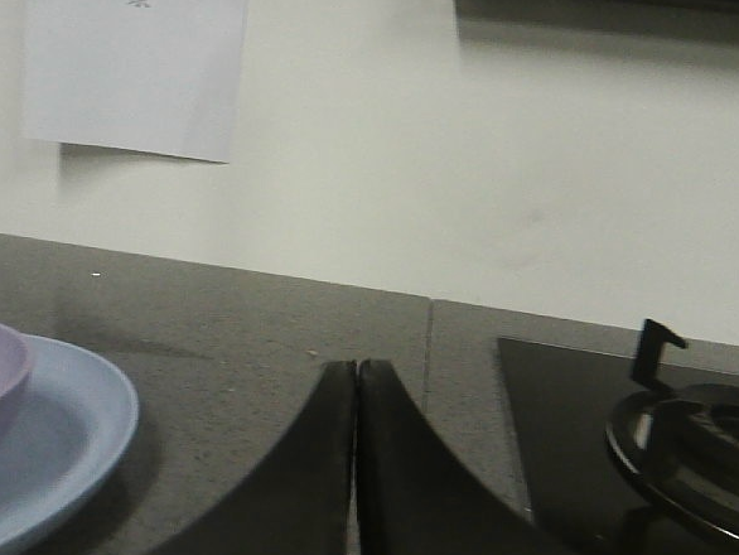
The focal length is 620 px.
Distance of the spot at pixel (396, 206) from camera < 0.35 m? No.
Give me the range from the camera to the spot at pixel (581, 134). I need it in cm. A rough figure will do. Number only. 61
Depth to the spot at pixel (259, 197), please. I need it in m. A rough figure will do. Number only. 0.66
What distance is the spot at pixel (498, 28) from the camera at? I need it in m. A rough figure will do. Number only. 0.59
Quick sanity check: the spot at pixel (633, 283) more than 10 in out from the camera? Yes.
